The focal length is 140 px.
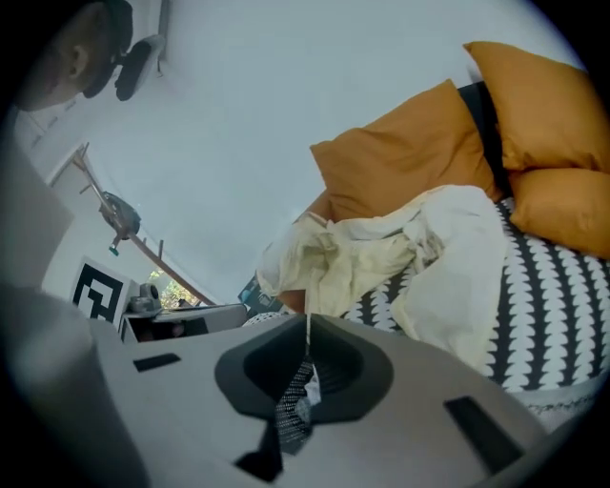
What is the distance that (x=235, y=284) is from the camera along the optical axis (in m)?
1.059

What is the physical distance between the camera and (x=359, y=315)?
0.274m

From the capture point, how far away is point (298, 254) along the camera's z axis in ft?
1.139

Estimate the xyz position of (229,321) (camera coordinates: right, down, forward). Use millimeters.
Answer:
(-80, 79, 126)

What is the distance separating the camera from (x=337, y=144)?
0.383 m

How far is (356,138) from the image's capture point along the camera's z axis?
343 mm

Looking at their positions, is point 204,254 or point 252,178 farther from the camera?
point 252,178

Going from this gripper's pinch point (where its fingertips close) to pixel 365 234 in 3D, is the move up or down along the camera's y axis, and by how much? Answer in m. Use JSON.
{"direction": "up", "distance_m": 0.079}

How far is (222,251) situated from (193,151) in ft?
2.766

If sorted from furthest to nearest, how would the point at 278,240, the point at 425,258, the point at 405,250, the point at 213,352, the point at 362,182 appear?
1. the point at 278,240
2. the point at 362,182
3. the point at 405,250
4. the point at 425,258
5. the point at 213,352

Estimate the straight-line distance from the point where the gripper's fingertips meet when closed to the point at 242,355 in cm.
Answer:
6.1

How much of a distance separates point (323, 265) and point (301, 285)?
0.077 meters

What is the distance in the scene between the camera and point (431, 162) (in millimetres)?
249

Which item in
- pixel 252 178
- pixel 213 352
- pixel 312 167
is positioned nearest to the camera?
pixel 213 352

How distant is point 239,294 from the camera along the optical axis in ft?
3.273

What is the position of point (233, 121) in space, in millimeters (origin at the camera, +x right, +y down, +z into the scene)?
(-542, -899, 792)

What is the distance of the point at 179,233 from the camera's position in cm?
83.3

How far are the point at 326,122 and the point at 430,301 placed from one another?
0.770 metres

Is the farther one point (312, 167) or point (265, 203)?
point (265, 203)

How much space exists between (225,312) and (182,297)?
1411 millimetres

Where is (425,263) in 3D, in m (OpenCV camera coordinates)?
(0.207, 0.034, 0.209)

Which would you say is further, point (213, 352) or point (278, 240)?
point (278, 240)

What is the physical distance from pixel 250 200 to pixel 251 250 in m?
0.416

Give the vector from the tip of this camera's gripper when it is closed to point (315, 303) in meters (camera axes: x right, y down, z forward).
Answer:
(0.025, 0.086, 0.217)

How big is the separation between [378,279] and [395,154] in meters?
0.310

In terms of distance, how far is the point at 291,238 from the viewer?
0.394 meters

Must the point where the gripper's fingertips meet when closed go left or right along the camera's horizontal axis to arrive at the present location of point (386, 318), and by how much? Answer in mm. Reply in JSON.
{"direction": "right", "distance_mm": 156}
